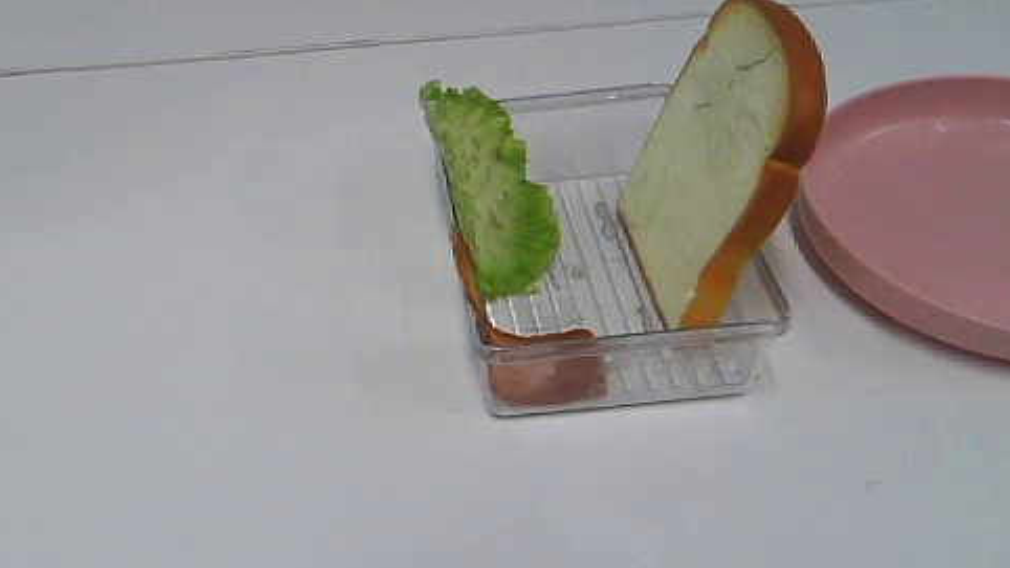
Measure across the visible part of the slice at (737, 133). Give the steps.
Real size ≈ 13.6 cm
Edges: (656, 298), (796, 16)
Size in pixels = sqrt((796 - 656)^2 + (298 - 16)^2) = 315 px
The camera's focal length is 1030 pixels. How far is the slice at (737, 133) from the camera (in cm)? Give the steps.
Distance from the camera = focal length * real size / size in pixels = 1030 * 13.6 / 315 = 44.5 cm
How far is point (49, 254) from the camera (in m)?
0.567
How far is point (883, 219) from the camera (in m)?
0.543
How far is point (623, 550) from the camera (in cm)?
42.5
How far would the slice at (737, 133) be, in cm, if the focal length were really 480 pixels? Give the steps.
Distance from the camera = focal length * real size / size in pixels = 480 * 13.6 / 315 = 20.7 cm
